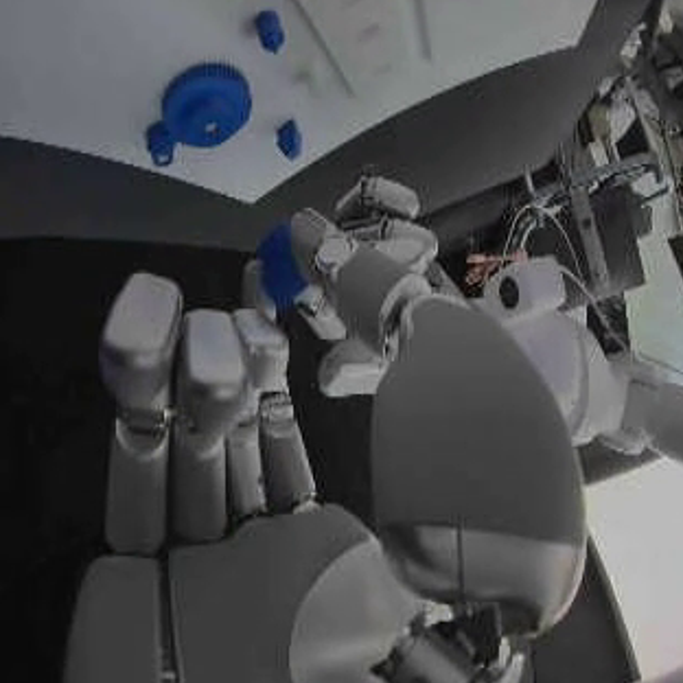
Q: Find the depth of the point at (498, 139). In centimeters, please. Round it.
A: 38 cm, roughly.
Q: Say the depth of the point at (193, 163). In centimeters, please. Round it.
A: About 23 cm from the camera.
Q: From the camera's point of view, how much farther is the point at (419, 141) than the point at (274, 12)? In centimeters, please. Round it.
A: Depth difference is 22 cm.
